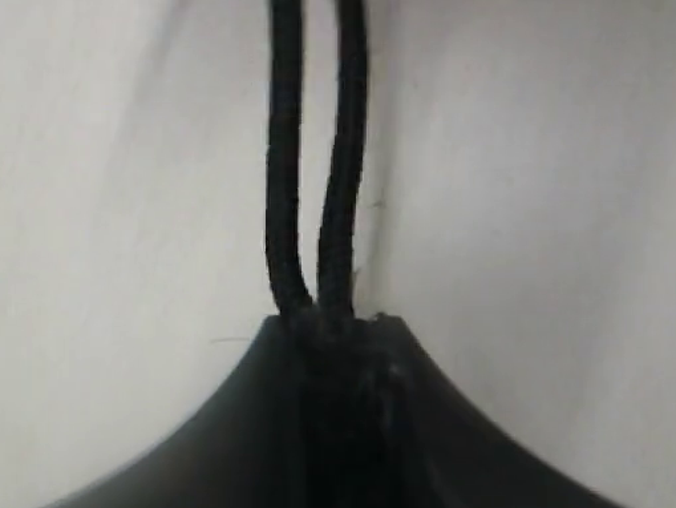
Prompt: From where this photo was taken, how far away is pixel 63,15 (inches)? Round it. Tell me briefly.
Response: The range from the camera to pixel 63,15 is 9 in.

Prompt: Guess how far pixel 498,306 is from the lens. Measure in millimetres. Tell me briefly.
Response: The estimated depth of pixel 498,306 from the camera is 199 mm.

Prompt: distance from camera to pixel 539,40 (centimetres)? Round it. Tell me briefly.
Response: The range from the camera to pixel 539,40 is 20 cm.

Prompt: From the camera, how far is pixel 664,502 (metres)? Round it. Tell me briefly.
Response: Pixel 664,502 sits 0.19 m from the camera.

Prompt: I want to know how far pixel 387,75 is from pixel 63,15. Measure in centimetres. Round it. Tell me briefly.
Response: The vector from pixel 387,75 to pixel 63,15 has a length of 12 cm.

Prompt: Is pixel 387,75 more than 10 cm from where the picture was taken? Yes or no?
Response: yes

